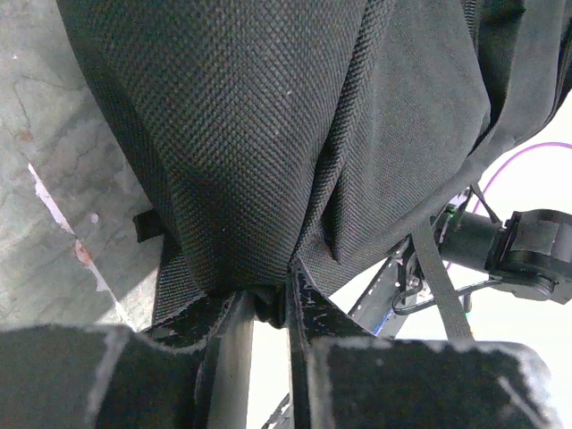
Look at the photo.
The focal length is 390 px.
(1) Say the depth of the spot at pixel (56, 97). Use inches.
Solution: 4.2in
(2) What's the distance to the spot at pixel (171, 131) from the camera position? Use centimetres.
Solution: 9.1cm
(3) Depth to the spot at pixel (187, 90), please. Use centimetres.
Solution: 8.5cm
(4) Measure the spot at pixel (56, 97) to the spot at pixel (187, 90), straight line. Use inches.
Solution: 1.9in
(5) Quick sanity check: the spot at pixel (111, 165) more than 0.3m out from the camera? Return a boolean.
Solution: false
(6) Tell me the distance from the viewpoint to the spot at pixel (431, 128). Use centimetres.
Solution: 20.7cm
